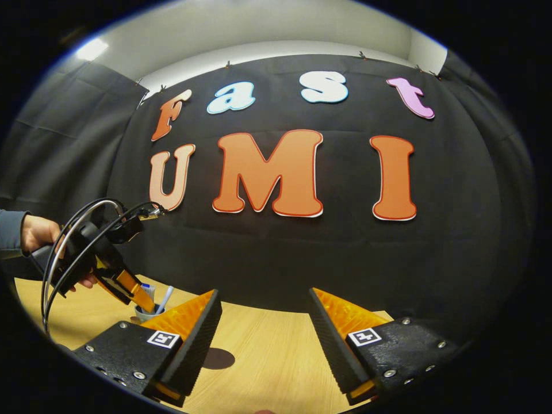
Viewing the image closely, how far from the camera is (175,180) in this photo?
0.698m

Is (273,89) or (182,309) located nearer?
(182,309)

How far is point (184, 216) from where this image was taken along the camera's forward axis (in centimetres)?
67.1

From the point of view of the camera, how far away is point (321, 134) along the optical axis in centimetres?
55.2

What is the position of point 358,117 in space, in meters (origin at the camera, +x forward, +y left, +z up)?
(0.528, -0.297, 0.359)

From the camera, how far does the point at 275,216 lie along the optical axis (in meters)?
0.575

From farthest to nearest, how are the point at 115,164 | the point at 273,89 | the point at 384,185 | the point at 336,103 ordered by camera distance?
the point at 115,164 → the point at 273,89 → the point at 336,103 → the point at 384,185

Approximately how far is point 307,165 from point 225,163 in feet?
0.953

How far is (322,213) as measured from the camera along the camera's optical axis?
0.536 m

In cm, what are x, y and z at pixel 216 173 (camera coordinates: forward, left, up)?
(63.8, 21.7, 14.2)

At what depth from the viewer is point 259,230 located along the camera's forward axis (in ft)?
1.920

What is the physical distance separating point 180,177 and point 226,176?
0.236 metres

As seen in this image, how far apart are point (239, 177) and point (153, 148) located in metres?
0.601

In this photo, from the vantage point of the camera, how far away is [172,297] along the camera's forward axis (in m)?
0.561

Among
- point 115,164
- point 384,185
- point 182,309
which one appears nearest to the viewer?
point 182,309

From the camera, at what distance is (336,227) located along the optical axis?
52.4 centimetres

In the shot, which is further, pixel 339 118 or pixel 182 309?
pixel 339 118

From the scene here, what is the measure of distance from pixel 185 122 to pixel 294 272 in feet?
2.898

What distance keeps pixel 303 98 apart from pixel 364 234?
591 millimetres

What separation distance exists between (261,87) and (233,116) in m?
0.211

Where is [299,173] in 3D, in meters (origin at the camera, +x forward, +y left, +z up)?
(0.557, -0.075, 0.118)

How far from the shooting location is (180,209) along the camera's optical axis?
2.228 ft

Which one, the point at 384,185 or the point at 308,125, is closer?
the point at 384,185
